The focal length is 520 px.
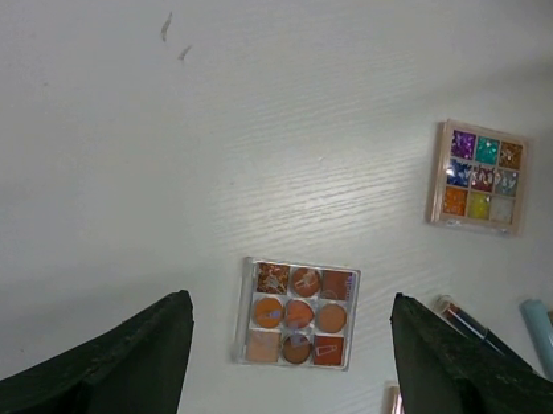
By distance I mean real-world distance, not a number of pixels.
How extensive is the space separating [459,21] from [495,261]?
0.547 feet

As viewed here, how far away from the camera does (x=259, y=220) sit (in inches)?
12.55

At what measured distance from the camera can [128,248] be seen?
30.2cm

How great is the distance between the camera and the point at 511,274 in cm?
35.5

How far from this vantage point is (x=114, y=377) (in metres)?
0.095

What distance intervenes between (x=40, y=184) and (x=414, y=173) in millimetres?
226

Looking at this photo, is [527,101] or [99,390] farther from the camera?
[527,101]

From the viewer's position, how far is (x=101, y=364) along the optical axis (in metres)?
0.093

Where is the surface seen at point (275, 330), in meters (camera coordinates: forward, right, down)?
(0.317, 0.000, 0.076)

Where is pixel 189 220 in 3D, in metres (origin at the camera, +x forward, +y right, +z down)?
(0.310, -0.051, 0.008)

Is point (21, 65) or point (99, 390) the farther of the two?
point (21, 65)

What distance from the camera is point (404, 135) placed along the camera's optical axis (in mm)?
341

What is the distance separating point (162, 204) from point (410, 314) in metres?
0.210

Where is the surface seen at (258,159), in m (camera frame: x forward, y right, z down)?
(0.320, -0.010, -0.029)

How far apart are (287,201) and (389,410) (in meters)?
0.155

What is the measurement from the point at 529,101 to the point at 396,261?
15.4cm

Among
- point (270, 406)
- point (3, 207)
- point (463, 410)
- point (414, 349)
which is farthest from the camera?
point (270, 406)

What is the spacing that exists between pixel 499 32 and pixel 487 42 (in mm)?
13

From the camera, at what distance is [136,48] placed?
0.307 meters

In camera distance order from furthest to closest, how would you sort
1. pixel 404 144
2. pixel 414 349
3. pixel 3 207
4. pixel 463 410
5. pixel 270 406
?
1. pixel 404 144
2. pixel 270 406
3. pixel 3 207
4. pixel 414 349
5. pixel 463 410

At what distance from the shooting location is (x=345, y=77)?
0.333 meters

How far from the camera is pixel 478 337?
337 mm

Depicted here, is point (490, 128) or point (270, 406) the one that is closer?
point (270, 406)
